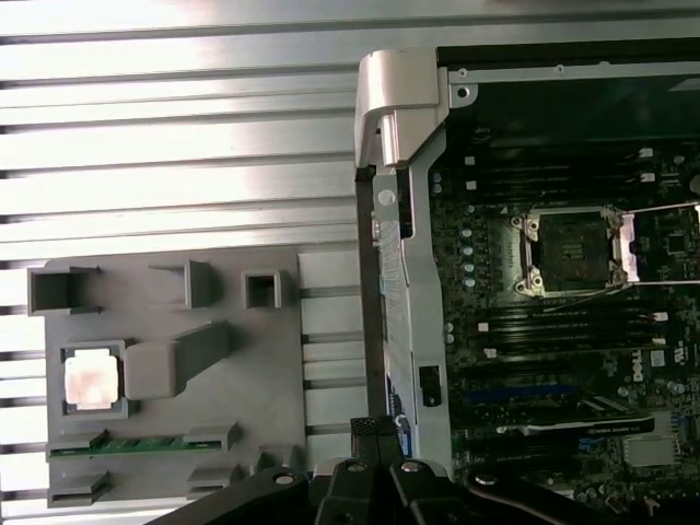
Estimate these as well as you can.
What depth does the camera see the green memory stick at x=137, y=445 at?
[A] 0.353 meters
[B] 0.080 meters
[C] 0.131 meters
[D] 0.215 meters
A
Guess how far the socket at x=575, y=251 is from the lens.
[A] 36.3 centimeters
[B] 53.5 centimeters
A
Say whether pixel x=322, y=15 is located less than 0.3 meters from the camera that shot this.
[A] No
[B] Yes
A
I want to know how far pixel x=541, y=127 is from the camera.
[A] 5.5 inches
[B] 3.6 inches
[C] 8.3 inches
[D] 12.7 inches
D
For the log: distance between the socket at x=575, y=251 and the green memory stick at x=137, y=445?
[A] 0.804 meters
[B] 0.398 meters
B
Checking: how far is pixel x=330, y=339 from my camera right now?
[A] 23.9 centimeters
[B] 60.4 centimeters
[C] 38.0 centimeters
C
